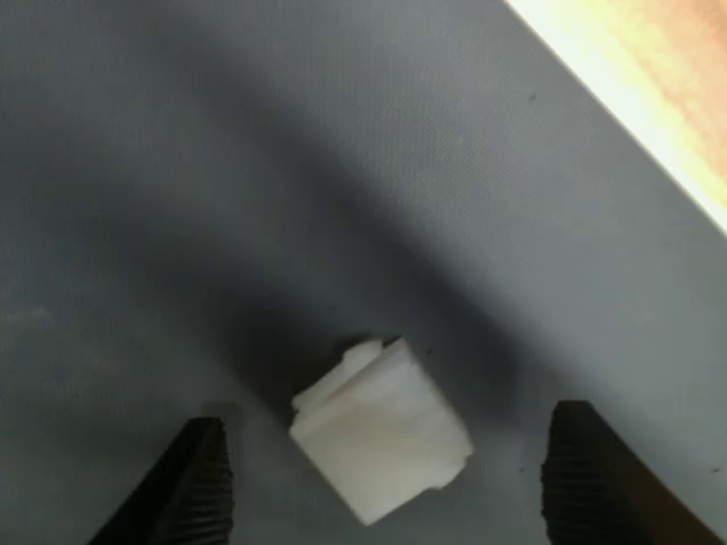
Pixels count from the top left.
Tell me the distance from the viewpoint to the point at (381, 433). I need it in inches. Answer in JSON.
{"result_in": 4.9}
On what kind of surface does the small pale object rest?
A plain grey, mat-like surface
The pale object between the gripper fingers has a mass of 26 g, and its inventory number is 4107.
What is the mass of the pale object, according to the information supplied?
26 g
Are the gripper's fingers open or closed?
Open
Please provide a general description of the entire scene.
A small, whitish, roughly square object lies on a grey surface between two dark, ribbed gripper fingers. Soft shadows stretch across the surface, and a brightly lit, tan area is visible in the upper right corner.
